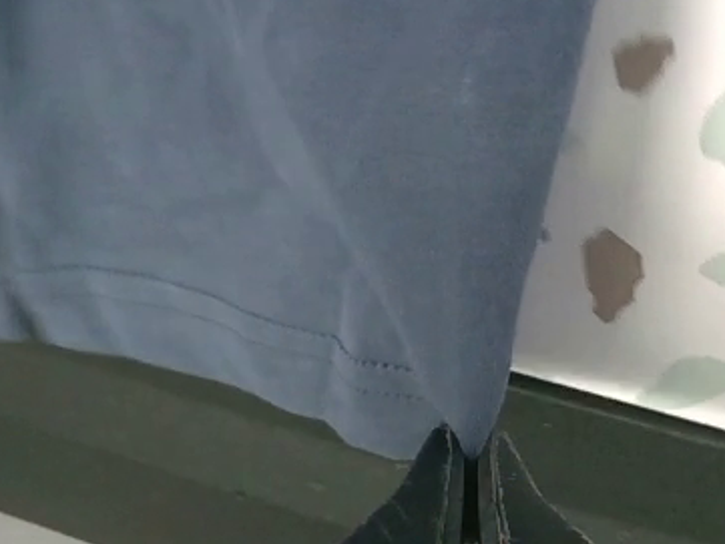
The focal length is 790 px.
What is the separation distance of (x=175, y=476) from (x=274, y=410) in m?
0.05

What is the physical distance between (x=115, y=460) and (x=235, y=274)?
0.09m

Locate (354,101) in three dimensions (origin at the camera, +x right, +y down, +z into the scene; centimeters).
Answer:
(-0.1, -3.1, 15.0)

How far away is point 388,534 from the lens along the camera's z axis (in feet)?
0.30

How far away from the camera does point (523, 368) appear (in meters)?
0.17

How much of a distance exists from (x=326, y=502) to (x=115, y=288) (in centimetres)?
7.8

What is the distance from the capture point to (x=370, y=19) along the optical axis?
0.469ft

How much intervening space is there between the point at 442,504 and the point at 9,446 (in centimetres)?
19.7

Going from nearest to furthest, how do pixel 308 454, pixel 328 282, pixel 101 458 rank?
pixel 328 282, pixel 308 454, pixel 101 458

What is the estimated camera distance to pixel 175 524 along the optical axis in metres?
0.25

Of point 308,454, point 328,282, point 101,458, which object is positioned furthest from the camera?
point 101,458

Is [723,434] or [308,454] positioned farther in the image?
[308,454]

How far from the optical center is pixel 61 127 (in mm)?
182

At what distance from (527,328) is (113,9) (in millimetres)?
103

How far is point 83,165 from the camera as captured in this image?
0.605 ft

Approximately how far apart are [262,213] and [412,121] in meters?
0.04

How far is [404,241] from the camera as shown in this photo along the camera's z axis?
6.06 inches

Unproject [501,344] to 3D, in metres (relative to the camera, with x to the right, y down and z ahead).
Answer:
(0.026, 0.014, 0.148)

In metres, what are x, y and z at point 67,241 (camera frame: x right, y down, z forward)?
(-0.067, -0.006, 0.195)

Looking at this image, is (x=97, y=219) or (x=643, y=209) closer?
(x=643, y=209)

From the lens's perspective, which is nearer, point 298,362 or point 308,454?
point 298,362

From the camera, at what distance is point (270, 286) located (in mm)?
179

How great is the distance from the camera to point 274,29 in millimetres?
149
